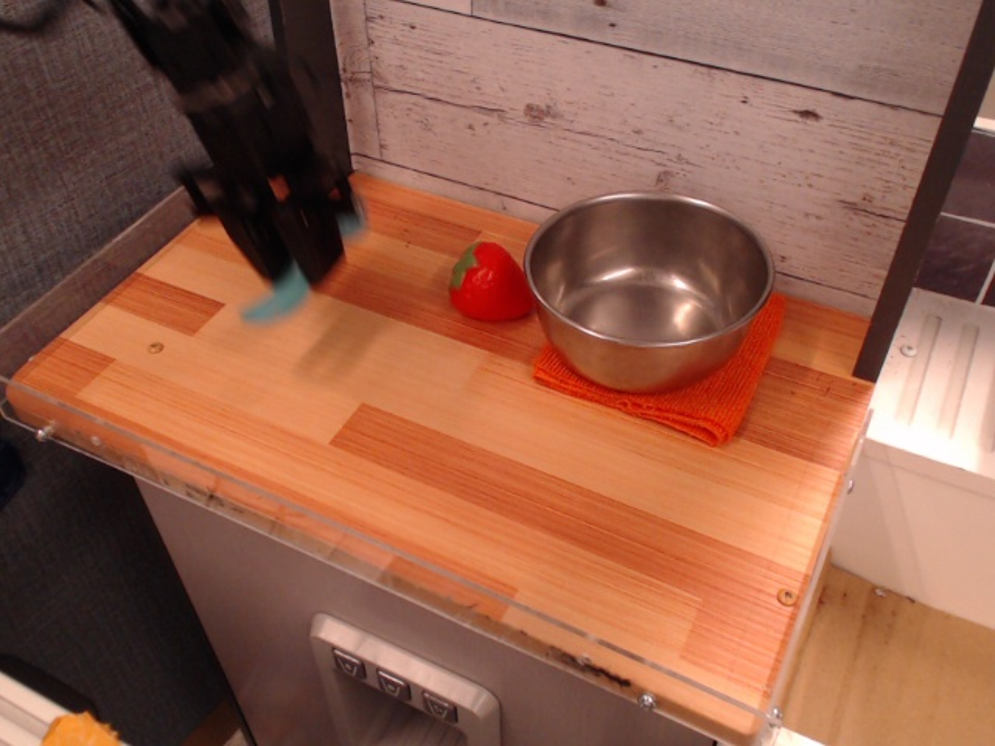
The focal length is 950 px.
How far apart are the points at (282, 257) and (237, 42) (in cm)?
11.5
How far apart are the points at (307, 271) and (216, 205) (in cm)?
5.3
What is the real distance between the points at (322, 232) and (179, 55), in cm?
10.9
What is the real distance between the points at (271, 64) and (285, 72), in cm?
1.0
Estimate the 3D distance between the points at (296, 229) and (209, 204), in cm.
5.8
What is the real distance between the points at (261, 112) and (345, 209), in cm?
5.6
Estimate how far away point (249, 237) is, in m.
0.46
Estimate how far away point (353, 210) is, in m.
0.43
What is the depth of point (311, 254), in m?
0.46
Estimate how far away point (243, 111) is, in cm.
41.4
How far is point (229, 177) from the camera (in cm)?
44.1
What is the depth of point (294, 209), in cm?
43.7
